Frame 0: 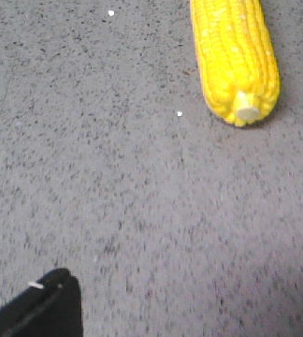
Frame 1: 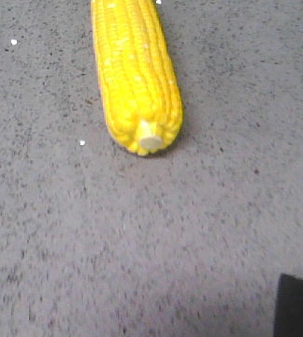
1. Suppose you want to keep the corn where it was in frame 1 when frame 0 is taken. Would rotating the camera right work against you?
no
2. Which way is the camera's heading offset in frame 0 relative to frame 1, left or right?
left
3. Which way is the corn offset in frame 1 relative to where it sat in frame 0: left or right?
left
